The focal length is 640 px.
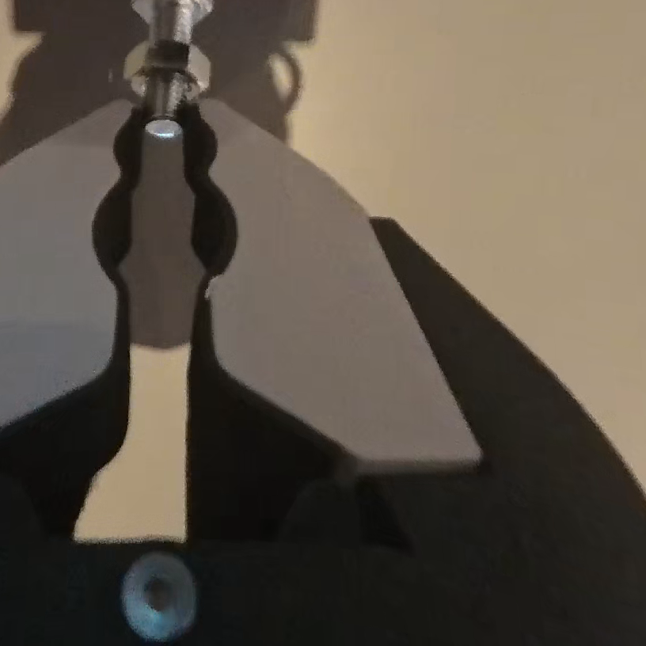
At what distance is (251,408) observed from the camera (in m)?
0.073

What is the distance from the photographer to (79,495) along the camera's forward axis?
0.267 metres

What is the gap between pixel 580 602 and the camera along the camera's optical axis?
0.067 m

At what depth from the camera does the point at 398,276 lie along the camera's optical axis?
0.091 meters

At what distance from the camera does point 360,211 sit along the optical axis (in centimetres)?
9.9

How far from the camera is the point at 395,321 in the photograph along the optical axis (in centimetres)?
8.5

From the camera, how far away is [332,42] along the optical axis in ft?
0.651

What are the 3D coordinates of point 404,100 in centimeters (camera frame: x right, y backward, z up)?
(2.7, -21.4, 7.5)

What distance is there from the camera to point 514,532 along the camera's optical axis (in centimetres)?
7.0

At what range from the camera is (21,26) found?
0.565ft
